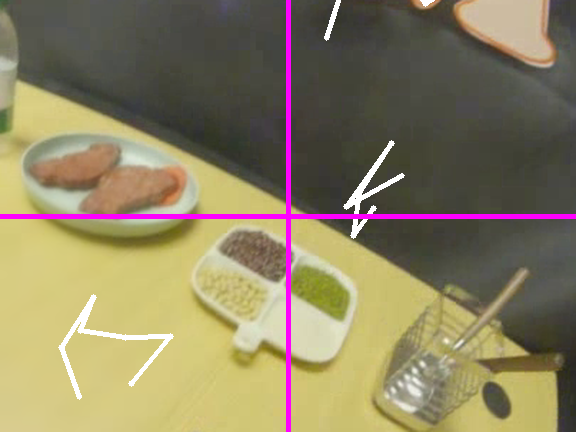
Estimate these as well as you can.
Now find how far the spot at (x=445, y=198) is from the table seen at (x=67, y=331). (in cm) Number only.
53.2

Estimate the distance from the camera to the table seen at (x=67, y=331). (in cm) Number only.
33.0

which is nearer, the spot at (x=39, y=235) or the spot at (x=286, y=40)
spot at (x=39, y=235)

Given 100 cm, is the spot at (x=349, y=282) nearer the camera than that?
Yes.

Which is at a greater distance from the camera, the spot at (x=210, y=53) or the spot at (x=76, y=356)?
spot at (x=210, y=53)

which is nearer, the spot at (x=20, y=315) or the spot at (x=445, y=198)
spot at (x=20, y=315)

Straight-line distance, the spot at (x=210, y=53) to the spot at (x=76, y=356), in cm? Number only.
55.6

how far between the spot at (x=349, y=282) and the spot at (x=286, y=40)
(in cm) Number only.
38.8

